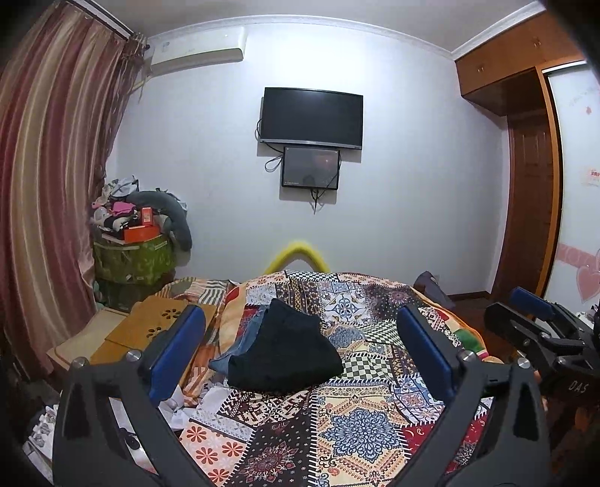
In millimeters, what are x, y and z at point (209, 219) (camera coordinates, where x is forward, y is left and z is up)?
(1659, 696, 165)

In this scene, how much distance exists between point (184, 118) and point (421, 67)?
2081 mm

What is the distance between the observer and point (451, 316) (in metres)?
0.697

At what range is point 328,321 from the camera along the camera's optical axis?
0.806 metres

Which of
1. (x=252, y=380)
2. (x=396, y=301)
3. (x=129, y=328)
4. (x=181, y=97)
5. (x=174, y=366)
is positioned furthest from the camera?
(x=181, y=97)

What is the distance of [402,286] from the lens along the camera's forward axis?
100.3 cm

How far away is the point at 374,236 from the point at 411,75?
1.482 meters

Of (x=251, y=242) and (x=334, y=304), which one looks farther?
(x=251, y=242)

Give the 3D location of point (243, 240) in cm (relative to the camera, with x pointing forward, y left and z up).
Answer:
(171.1, 43.6, 0.5)

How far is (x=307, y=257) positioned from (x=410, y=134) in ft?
4.263

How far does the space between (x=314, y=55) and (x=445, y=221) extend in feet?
5.839

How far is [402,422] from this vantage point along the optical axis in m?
0.286

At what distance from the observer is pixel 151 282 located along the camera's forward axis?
1.283m

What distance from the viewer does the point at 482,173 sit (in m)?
1.658

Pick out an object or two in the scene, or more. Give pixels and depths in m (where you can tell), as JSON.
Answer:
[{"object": "wardrobe", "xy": [532, 187]}, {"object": "patchwork bedspread", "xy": [359, 431], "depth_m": 0.272}, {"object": "TV", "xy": [311, 118], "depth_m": 1.462}, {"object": "folded blue garment", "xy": [240, 347], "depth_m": 0.578}]

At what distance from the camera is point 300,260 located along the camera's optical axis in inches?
68.73

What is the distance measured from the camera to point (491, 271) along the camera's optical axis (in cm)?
189.3

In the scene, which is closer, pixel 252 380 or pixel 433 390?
pixel 433 390
